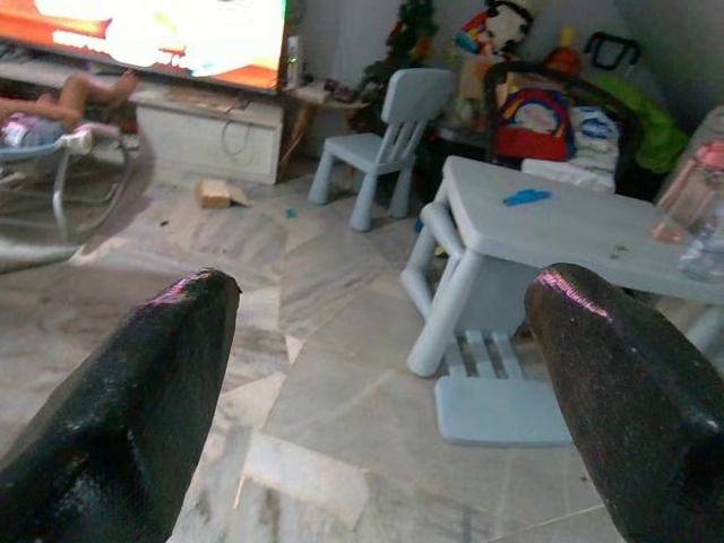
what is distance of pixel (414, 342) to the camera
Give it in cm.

roughly 133.2 cm

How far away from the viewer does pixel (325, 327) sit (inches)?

roughly 51.3 in

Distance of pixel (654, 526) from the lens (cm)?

roughly 6.6 cm

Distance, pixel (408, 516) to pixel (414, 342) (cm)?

roughly 50.6 cm

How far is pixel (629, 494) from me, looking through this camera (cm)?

roughly 6.9 cm

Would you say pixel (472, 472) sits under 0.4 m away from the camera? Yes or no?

no

